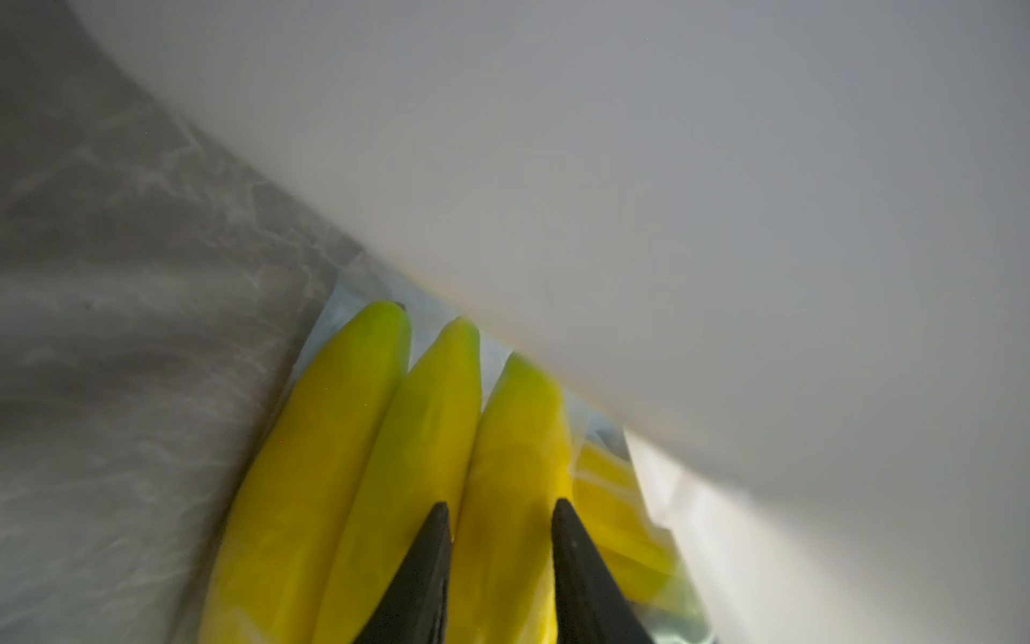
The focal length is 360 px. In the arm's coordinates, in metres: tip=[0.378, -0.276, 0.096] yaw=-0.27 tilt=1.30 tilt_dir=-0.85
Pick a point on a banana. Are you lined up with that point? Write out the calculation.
Banana: pixel (291, 506)
Spot straight below the gripper: (406, 480)
Offset right in the image ~ -0.016 m
Offset up in the image ~ 0.000 m
Image right, in the arm's axes = (cos(yaw), sin(yaw)) = (cos(-0.27), sin(-0.27)) = (0.964, -0.267)
Image up, in the arm's axes = (-sin(yaw), cos(yaw)) = (0.267, 0.964)
Move = offset right * image right + offset up * image up = -0.016 * (0.964, -0.267) + 0.000 * (0.267, 0.964) = (-0.015, 0.004) m
Goal = tip + move = (0.378, -0.276) + (-0.015, 0.004) = (0.363, -0.272) m
Length of the move = sqrt((-0.015)**2 + 0.004**2) = 0.016 m
Lined up (within 0.02 m)? 0.016 < 0.02, so yes
